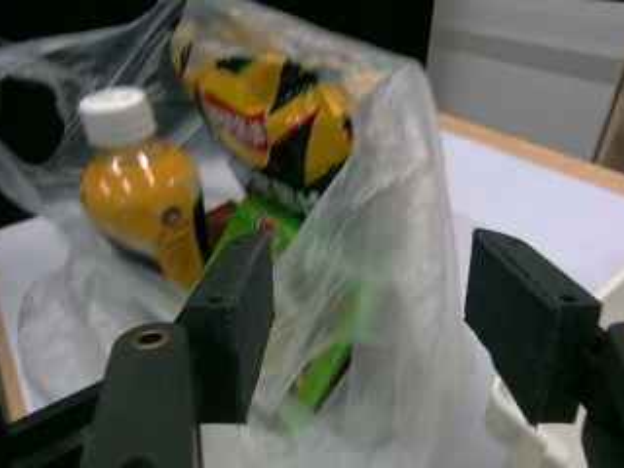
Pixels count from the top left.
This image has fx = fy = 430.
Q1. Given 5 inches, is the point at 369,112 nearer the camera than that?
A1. Nope.

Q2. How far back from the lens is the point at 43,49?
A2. Around 11.5 inches.

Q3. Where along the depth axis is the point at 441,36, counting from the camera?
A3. Around 59.1 inches.

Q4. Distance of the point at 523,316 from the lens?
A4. Estimated at 3.0 inches.

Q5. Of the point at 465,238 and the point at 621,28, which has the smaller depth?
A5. The point at 465,238 is nearer the lens.

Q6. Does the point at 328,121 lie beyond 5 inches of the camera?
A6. Yep.

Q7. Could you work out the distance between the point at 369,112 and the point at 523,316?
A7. Best guess: 4.9 inches.

